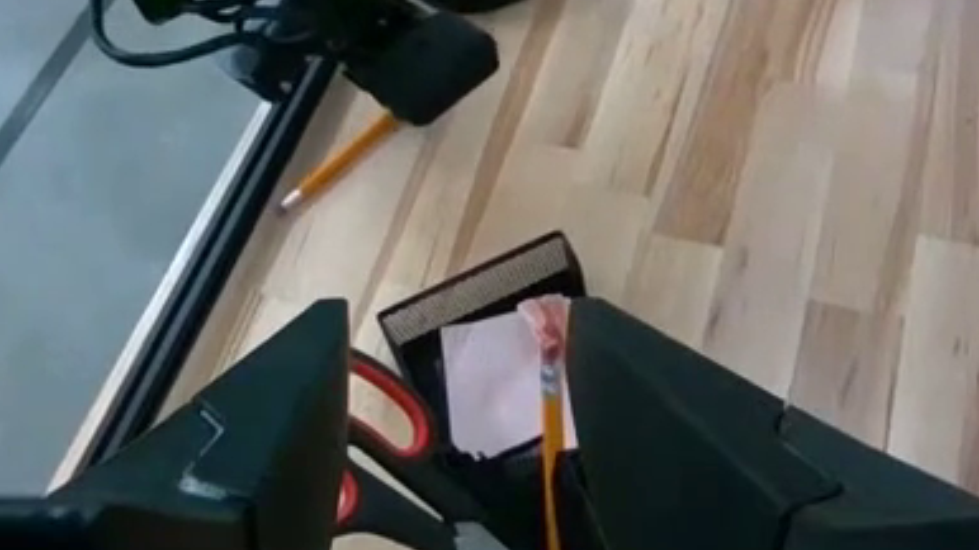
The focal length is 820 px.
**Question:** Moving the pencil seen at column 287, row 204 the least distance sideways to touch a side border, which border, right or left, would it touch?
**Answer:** left

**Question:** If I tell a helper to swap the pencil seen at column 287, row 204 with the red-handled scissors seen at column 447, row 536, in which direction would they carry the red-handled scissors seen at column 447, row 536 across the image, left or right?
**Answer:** left

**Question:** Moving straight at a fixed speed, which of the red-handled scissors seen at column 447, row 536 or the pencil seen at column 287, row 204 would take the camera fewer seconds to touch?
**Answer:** the red-handled scissors

